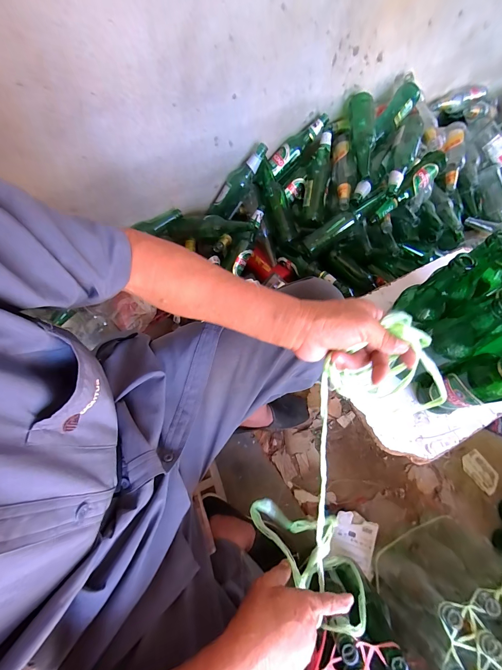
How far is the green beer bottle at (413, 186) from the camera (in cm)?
81.2
